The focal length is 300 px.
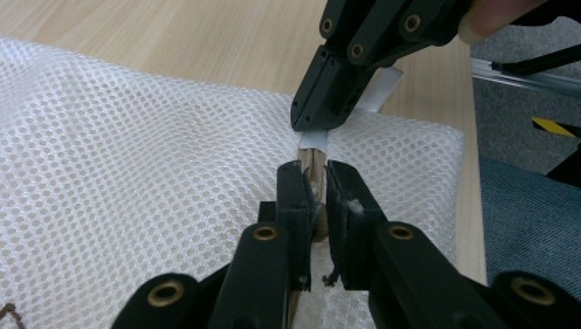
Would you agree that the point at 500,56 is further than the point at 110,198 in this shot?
Yes

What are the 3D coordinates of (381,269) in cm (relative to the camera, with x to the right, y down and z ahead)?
(2.0, 2.3, 6.6)

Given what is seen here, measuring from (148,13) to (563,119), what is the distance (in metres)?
1.346

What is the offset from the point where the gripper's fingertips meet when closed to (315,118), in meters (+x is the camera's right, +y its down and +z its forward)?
(0.002, -0.028, 0.020)

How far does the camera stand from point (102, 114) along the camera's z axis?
0.495 ft

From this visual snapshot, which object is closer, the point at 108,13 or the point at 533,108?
the point at 108,13

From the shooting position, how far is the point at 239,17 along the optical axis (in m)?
0.200

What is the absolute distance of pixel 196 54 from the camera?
0.180m

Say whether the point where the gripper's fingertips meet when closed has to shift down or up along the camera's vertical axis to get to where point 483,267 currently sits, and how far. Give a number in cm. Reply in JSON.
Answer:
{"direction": "down", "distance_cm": 3.7}

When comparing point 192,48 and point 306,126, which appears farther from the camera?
point 192,48

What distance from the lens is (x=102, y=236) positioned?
0.410ft

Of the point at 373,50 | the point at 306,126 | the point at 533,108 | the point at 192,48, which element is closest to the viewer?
the point at 373,50

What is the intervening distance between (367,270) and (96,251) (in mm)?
112

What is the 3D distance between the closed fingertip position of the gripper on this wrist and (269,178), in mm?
29

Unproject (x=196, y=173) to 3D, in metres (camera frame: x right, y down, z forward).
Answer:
(-0.043, 0.004, 0.136)

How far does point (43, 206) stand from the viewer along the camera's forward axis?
0.422 ft

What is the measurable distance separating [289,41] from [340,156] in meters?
0.098

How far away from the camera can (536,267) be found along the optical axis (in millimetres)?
175

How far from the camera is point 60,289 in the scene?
0.115 m

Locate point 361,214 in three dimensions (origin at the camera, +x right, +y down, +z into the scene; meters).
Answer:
(0.017, 0.012, 0.070)

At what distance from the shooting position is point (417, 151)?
138 millimetres

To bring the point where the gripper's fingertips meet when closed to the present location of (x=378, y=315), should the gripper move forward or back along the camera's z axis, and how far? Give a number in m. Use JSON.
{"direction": "back", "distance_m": 0.048}

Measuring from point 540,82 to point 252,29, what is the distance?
1309mm

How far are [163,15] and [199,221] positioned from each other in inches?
5.81

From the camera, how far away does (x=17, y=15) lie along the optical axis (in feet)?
0.607

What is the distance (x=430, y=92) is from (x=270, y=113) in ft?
0.320

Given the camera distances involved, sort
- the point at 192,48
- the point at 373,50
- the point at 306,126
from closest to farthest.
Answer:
the point at 373,50 < the point at 306,126 < the point at 192,48
